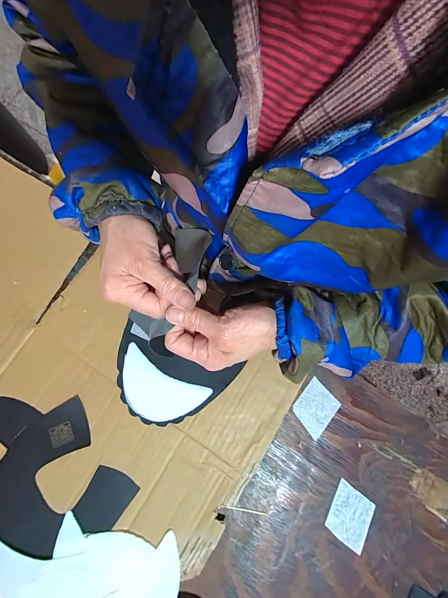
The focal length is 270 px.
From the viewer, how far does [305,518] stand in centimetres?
34.1

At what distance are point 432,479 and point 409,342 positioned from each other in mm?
239

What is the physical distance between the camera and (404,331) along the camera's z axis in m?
0.23

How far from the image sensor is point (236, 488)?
1.117 ft

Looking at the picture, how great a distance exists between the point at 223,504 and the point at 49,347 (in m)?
0.31

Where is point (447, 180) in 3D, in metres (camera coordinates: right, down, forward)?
(0.100, -0.053, 0.123)

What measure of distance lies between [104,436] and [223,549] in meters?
0.20

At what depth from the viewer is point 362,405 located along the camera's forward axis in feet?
1.21

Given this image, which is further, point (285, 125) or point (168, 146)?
point (285, 125)

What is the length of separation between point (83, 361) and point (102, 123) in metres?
0.29

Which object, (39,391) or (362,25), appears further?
(39,391)

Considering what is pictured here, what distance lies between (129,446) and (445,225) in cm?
39.4

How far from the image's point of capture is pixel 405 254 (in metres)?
0.16

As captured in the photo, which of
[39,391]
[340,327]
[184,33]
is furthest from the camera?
[39,391]

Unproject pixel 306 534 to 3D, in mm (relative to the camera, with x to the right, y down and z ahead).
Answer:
(101, 288, 336)

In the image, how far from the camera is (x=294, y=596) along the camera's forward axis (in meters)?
0.32

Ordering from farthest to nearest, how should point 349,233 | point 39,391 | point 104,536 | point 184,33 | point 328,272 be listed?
point 39,391 → point 104,536 → point 328,272 → point 349,233 → point 184,33

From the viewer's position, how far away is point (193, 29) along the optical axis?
0.12 meters

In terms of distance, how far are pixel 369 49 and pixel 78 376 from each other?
1.410ft

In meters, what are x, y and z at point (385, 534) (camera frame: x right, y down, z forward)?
(0.195, 0.285, 0.332)

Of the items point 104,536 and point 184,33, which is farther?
point 104,536

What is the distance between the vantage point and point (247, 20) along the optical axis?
0.13 metres

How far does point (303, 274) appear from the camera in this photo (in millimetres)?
209
